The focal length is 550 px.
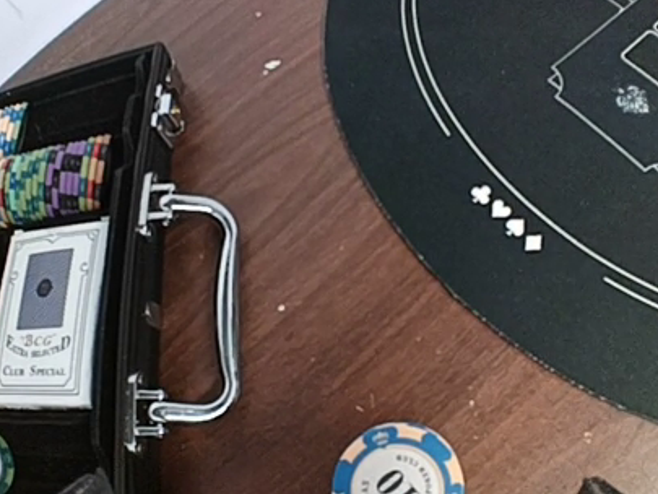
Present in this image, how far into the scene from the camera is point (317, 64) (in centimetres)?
29.1

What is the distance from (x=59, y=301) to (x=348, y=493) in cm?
15.9

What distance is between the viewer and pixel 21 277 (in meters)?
0.242

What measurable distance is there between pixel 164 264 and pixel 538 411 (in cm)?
18.3

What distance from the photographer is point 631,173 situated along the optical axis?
0.227 m

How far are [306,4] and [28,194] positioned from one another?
0.196 m

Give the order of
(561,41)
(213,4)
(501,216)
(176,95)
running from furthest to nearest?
(213,4) > (176,95) > (561,41) > (501,216)

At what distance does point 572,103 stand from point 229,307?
19.1 cm

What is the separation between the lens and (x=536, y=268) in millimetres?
220

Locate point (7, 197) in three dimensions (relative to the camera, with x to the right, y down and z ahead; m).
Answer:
(-0.167, -0.025, 0.250)

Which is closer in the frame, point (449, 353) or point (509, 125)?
point (449, 353)

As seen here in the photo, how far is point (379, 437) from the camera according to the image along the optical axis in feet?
0.528

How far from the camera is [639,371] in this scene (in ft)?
0.635

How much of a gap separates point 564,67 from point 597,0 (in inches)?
2.44

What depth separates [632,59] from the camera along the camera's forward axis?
25.0cm

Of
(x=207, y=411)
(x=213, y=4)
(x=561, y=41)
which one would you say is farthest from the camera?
(x=213, y=4)

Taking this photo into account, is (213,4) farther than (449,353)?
Yes

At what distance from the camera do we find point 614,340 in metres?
0.201

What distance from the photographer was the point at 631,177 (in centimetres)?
22.6

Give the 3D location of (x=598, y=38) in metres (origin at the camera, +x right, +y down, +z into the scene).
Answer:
(0.147, -0.114, 0.260)

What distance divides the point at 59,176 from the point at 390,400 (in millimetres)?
186

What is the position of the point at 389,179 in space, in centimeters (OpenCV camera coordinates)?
(2.8, -3.1, 25.1)

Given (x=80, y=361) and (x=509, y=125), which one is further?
(x=509, y=125)
